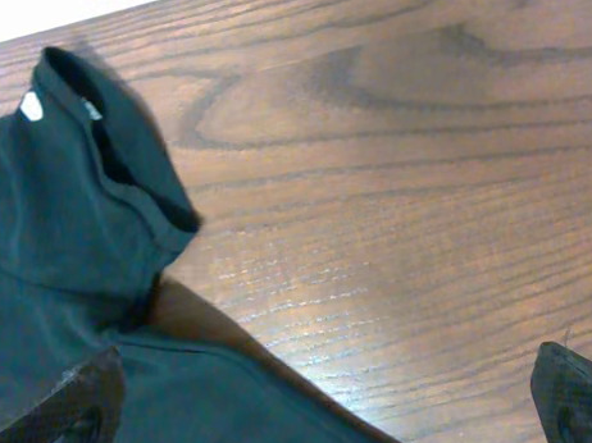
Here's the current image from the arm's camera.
Relative to the small white tag near <30, 104>, is the camera's pointing error a rightward one? Format: JSON
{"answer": "yes"}

In the camera's view, shifting the gripper which way, right or left, would widen the sideways gap to the small white tag near <30, 104>? Format: JSON
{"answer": "right"}

If the black fabric near <55, 215> had to be moved to sit on the centre marker, should it go left or right? Format: JSON
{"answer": "right"}

From which side should air be blown at the black fabric near <55, 215> to move it away from the photo's middle, right or left? Format: JSON
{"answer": "right"}

